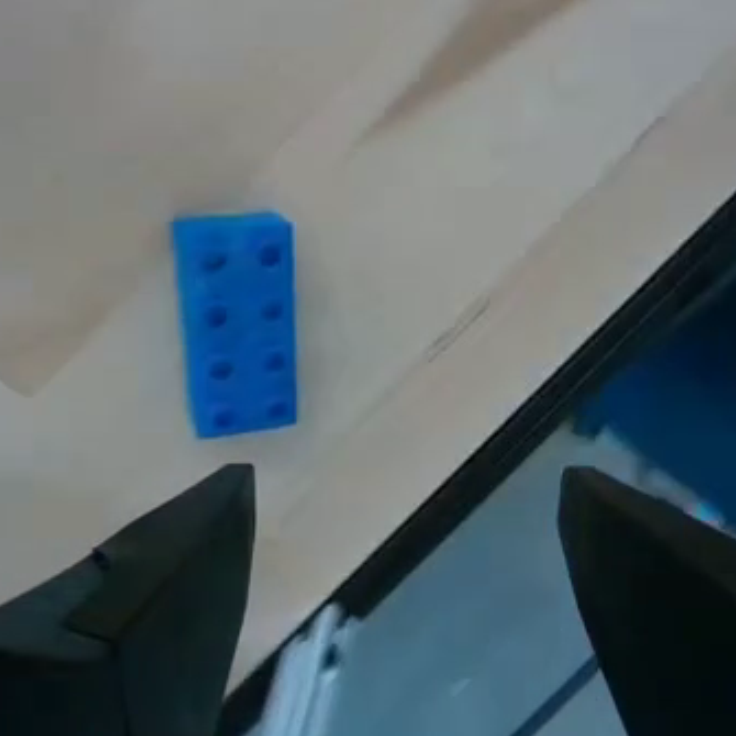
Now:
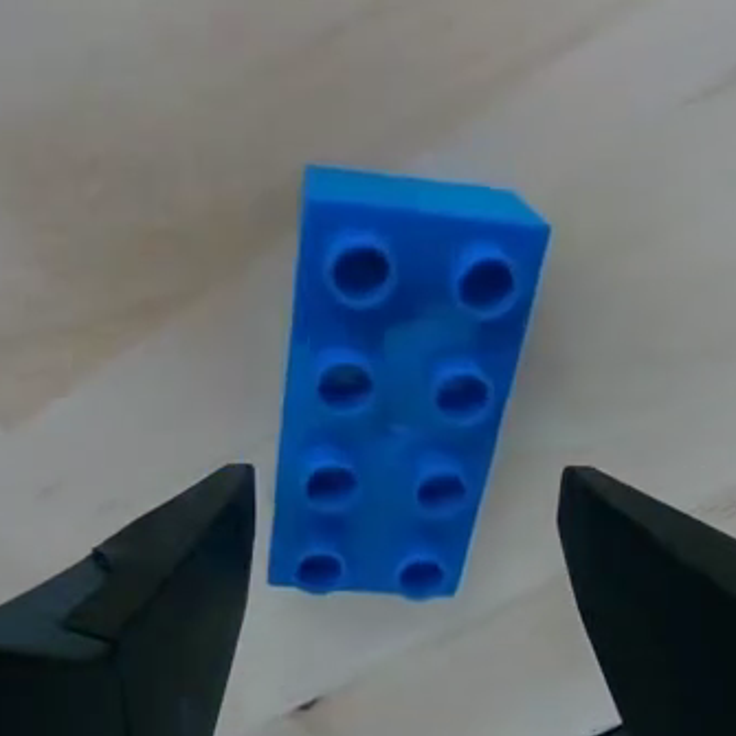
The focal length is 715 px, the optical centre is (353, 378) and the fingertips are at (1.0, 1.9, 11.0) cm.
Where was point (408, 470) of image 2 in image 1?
[256, 354]
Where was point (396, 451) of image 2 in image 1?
[248, 346]
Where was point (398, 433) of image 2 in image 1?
[247, 337]
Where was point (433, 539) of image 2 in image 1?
[279, 388]
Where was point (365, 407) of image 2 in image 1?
[228, 327]
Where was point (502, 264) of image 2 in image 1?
[273, 246]
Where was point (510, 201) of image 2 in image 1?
[272, 215]
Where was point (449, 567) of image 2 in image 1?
[290, 403]
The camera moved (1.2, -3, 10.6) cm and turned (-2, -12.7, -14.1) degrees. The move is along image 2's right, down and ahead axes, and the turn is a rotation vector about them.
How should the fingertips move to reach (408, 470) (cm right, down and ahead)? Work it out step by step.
Same point in image 1: (256, 354)
Lens distortion: small
Corrected for the turn = (256, 354) rotated by (2, 12.7, 14.1) degrees = (425, 326)
Disparity in y = 326 - 470 = -144 px
Pixels from centre = 326 - 378 = -52 px
Depth = (focal length · move down - pixels from centre · move ahead) / disparity = (715 · (-3) - (-52) · 10.6) / (-144) = (-2145 - (-551.2)) / (-144) = -1593.8 / (-144) = 11.1 cm
Right of the camera = (x - centre x) · depth / focal length = (408 - 353) · 11.1 / 715 = 0.9 cm
Down from the camera = (y - centre y) · depth / focal length = (470 - 378) · 11.1 / 715 = 1.4 cm
From the fingertips = (right, down, depth) - fingertips = (0.9, 1.4, 11.1) - (1.0, 1.9, 11.0) = (-0.1, -0.5, 0.1) cm
Between the fingers? yes
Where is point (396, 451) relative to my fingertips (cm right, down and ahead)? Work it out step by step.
Same point in image 1: (248, 346)
Lens distortion: small
Corrected for the turn = (248, 346) rotated by (2, 12.7, 14.1) degrees = (420, 316)
Disparity in y = 316 - 451 = -135 px
Pixels from centre = 316 - 378 = -62 px
Depth = (focal length · move down - pixels from centre · move ahead) / disparity = (715 · (-3) - (-62) · 10.6) / (-135) = (-2145 - (-657.2)) / (-135) = -1487.8 / (-135) = 11.0 cm
Right of the camera = (x - centre x) · depth / focal length = (396 - 353) · 11.0 / 715 = 0.7 cm
Down from the camera = (y - centre y) · depth / focal length = (451 - 378) · 11.0 / 715 = 1.1 cm
From the fingertips = (right, down, depth) - fingertips = (0.7, 1.1, 11.0) - (1.0, 1.9, 11.0) = (-0.3, -0.8, 0.0) cm
Between the fingers? yes
